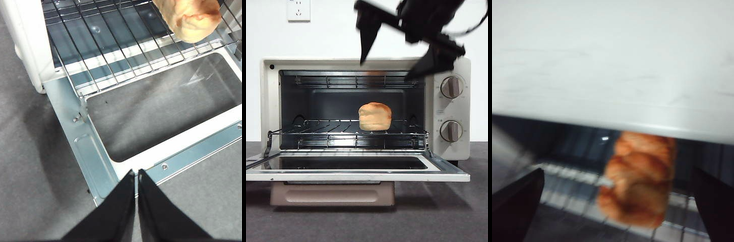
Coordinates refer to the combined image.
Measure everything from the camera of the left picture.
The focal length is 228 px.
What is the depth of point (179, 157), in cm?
26.6
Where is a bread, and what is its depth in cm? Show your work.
Pixel: (189, 18)
Endpoints: (166, 21), (220, 21)
Size in pixels = 220 - 166 = 54 px
True size: about 6.5 cm
Depth = focal length * true size / size in pixels = 228 * 6.5 / 54 = 27.4 cm
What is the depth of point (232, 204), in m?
0.30
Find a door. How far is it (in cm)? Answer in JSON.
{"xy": [92, 161], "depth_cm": 24.5}
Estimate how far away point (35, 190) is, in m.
0.26
